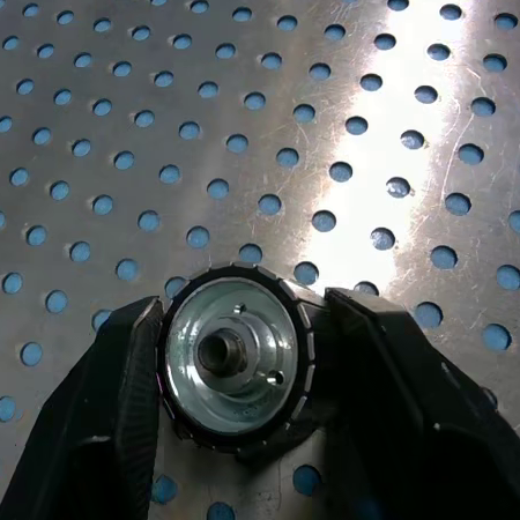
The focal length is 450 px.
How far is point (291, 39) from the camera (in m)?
0.137
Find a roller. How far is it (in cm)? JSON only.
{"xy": [232, 363], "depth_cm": 9.2}
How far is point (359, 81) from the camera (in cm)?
13.0
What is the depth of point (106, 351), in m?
0.079
